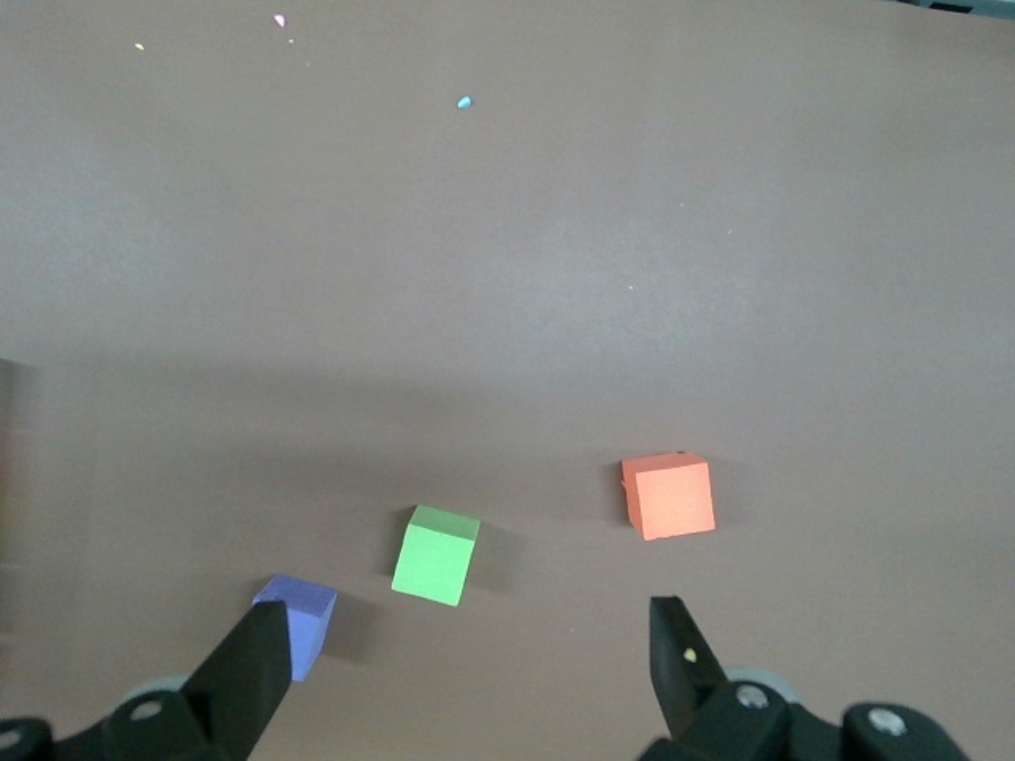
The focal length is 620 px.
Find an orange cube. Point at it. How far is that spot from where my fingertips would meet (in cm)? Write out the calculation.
Where the fingertips would meet: pixel (470, 606), depth ≈ 16.4 cm
Orange cube: pixel (668, 487), depth ≈ 51.0 cm
Ahead = object depth − fingertip depth = 51.0 − 16.4 = 34.6 cm
Right of the fingertips ≈ 14.2 cm
Down from the fingertips ≈ 2.7 cm
Straight-line distance = √(ahead² + right² + down²) = √(34.6² + 14.2² + 2.7²) = 37.5 cm
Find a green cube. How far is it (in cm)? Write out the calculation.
Pixel: (438, 543)
Edges: (424, 596), (447, 512)
Span in the image = √((447 − 424)² + (596 − 512)²) = 87 px
True span ≈ 7.5 cm
Depth = focal length × true span / span in the image = 620 × 7.5 / 87 = 53.4 cm
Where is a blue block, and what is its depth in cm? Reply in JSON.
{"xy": [308, 601], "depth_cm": 54.1}
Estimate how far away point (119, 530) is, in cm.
57.1
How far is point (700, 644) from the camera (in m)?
0.125
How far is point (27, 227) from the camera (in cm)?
54.6
